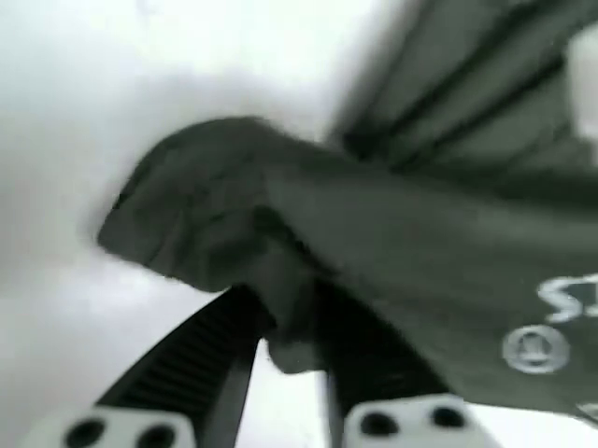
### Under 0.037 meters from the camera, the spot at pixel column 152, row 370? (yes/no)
no

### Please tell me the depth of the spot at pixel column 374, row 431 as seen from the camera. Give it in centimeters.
Around 7 centimeters.

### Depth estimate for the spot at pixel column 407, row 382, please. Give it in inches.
3 inches, roughly.

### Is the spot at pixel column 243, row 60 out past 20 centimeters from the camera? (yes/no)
no

